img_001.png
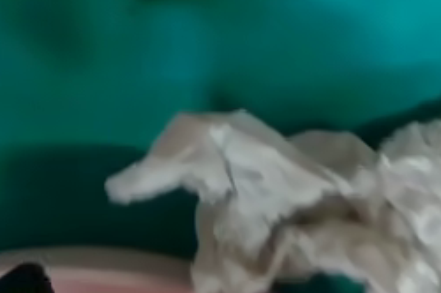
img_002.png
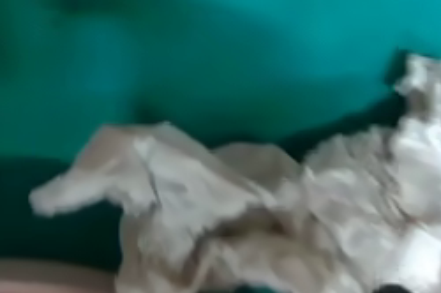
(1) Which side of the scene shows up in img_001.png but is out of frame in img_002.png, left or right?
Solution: left
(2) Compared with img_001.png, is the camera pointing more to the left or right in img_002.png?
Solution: right
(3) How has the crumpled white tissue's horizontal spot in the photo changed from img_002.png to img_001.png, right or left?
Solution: right
